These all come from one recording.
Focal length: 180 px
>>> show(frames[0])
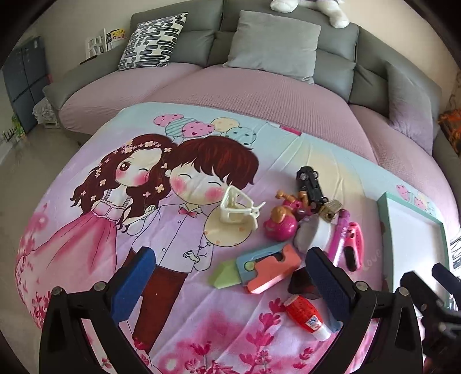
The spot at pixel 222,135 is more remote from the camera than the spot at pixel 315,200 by 0.088 metres.
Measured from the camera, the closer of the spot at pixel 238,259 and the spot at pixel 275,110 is the spot at pixel 238,259.
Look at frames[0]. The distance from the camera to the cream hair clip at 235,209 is 0.190 metres.
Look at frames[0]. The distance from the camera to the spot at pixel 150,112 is 0.368 metres.
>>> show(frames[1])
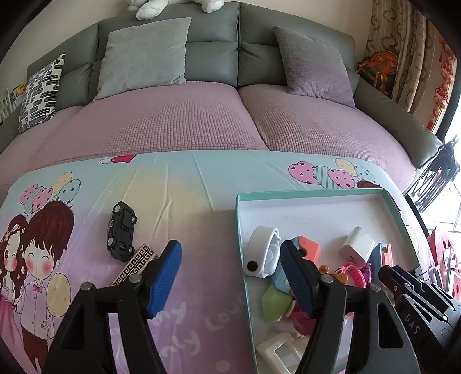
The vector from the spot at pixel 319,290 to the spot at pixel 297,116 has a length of 0.505 metres.
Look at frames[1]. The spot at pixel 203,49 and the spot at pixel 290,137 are 0.629 metres apart.
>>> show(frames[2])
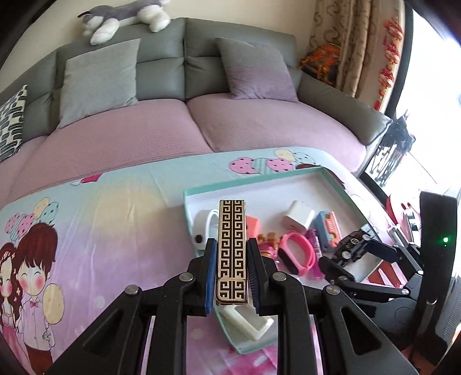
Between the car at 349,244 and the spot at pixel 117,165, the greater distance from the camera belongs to the spot at pixel 117,165.
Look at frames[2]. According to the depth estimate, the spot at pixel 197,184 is 0.315 metres from the camera.
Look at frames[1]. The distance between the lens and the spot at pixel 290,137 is 0.421 metres.
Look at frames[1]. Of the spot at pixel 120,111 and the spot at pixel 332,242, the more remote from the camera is the spot at pixel 120,111.
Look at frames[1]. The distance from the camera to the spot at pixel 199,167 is 0.287 metres.
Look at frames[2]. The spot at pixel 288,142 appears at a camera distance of 0.509 metres.
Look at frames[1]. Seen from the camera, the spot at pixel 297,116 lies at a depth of 0.472 metres.
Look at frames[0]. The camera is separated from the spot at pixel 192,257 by 0.197 metres.
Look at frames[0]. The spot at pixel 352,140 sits 0.393 metres from the camera.
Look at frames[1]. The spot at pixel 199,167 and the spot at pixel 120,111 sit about 0.383 metres from each other.
